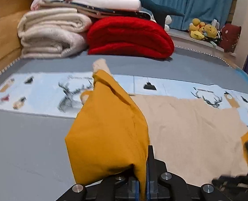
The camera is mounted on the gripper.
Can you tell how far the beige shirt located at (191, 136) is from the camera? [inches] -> 11.3
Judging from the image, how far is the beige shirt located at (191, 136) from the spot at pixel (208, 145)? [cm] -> 5.2
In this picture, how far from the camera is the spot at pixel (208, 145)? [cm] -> 27.0
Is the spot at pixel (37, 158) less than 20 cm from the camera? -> No.
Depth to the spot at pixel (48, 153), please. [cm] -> 29.8
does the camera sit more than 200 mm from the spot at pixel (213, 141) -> Yes.
